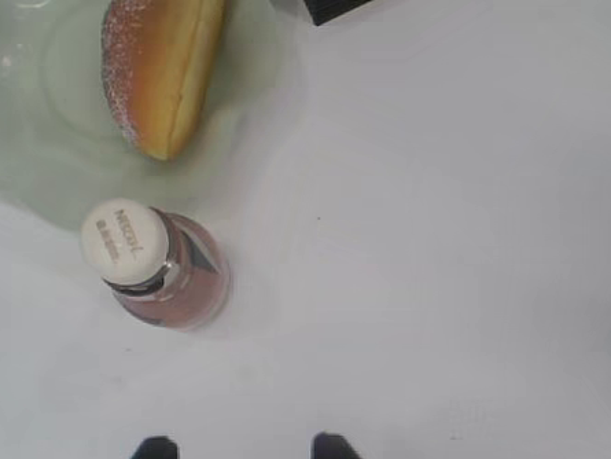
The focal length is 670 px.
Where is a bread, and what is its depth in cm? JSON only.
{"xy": [157, 41], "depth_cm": 36.0}
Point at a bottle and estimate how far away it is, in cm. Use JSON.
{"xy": [164, 267], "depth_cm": 26.6}
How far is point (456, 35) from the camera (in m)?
0.407
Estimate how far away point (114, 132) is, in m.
0.417
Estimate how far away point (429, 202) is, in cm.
40.2
